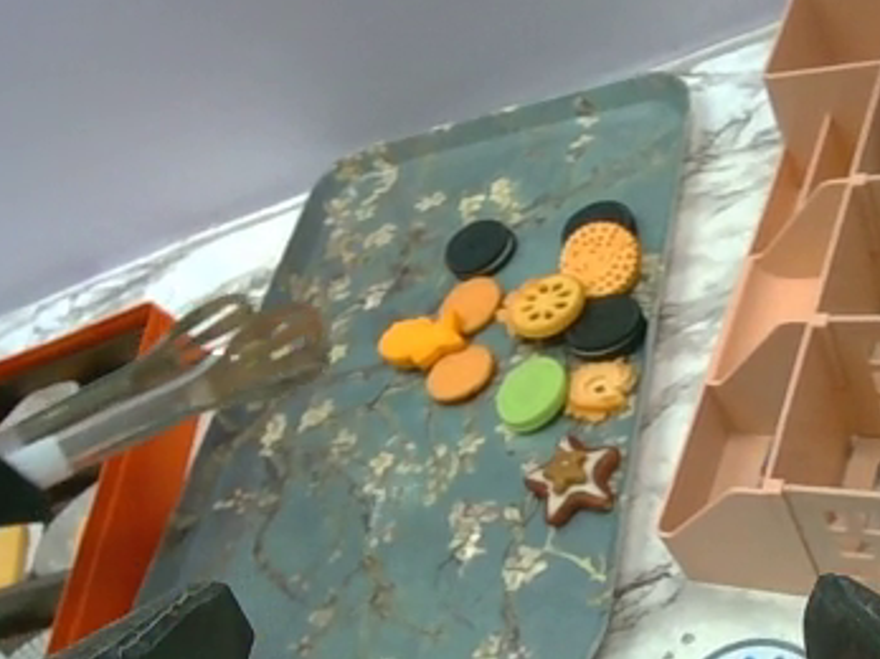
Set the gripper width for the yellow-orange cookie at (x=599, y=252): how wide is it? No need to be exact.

Probably around 0.05 m.

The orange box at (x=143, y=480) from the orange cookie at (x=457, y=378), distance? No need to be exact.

Approximately 0.22 m.

